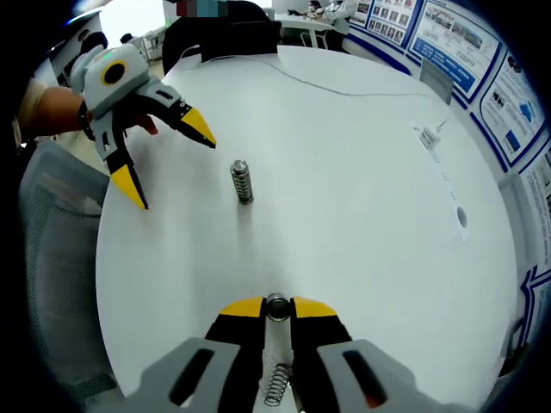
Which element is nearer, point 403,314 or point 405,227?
point 403,314

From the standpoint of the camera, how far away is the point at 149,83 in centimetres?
12.3

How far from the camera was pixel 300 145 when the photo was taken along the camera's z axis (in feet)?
0.734

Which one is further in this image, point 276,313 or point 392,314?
point 392,314

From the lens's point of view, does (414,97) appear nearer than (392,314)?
No

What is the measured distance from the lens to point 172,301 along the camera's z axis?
14.1 centimetres

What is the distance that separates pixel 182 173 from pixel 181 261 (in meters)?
0.108

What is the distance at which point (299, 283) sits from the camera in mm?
158

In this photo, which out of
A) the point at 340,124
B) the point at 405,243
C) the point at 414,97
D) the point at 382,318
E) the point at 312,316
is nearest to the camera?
the point at 312,316

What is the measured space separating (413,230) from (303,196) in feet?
0.505

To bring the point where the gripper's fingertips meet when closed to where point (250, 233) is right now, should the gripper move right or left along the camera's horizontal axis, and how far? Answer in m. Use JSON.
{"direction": "left", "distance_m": 0.032}

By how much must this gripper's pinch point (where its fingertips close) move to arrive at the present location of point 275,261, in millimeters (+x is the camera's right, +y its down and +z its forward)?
(-7, -16, 40)

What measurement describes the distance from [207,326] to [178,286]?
0.158 ft

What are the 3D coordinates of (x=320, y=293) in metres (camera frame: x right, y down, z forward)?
(0.039, 0.076, 0.155)

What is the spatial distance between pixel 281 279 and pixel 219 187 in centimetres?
11.7

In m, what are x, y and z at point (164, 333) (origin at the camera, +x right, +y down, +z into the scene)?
(-0.114, 0.121, 0.125)

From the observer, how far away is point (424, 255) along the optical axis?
0.573ft

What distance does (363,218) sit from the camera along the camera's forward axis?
18.9cm

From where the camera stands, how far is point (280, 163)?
21.0cm

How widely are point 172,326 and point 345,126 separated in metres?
0.345

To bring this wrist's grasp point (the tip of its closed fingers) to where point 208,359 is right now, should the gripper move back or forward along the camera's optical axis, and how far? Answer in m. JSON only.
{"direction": "back", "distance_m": 0.081}

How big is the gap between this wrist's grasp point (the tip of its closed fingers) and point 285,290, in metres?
0.031

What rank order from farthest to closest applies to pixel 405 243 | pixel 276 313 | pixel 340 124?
pixel 340 124 > pixel 405 243 > pixel 276 313

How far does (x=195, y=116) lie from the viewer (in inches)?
5.72

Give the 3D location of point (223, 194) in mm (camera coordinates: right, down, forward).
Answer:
(-60, -20, 189)

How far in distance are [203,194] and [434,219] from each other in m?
0.316

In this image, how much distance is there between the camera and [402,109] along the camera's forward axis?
0.311 metres
